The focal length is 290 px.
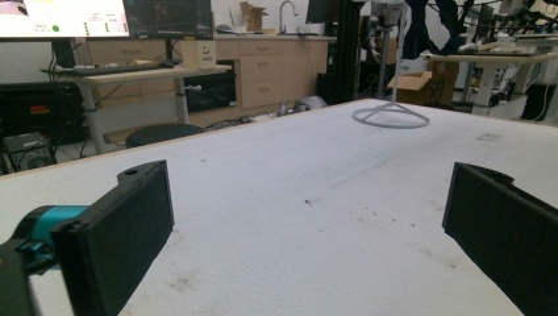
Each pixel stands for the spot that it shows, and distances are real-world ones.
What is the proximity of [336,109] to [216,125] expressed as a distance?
228.7 centimetres

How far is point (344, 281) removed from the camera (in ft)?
0.57

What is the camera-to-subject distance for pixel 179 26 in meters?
1.79

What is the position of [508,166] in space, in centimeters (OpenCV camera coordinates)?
(27.1, 1.0, 33.5)

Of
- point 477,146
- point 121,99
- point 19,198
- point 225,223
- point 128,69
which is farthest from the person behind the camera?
point 121,99

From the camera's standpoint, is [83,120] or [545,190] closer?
[545,190]

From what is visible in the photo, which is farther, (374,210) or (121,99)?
(121,99)

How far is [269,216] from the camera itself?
0.790ft

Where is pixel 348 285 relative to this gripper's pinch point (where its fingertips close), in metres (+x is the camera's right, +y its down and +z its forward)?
(0.032, 0.070, 0.059)

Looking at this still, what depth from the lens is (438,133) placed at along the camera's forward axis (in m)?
0.45

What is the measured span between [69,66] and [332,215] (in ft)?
5.77

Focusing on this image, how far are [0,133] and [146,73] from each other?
4.582 ft

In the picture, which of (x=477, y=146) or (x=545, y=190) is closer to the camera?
(x=545, y=190)

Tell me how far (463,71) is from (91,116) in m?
3.21

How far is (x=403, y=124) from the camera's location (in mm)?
502

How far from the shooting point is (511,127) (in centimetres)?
48.6

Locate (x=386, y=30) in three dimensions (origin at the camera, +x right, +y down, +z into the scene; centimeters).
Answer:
(120.6, -142.7, 319.9)

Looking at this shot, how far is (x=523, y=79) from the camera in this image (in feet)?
7.63

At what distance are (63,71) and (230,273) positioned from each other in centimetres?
155.8

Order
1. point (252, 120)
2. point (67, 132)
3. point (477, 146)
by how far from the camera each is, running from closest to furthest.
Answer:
point (477, 146) → point (67, 132) → point (252, 120)

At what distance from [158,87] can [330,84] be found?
1.78m

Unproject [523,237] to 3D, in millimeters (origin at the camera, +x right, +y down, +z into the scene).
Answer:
(55, 18, 63)

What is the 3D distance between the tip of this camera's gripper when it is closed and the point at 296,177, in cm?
19.7

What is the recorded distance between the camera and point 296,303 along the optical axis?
0.16 metres

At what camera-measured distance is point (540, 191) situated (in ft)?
0.91

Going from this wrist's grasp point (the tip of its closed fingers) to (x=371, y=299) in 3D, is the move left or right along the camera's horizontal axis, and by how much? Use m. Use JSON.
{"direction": "right", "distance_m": 0.043}

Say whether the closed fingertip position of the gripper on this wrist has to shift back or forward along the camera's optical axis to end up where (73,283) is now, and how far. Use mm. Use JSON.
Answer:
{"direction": "back", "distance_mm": 62}
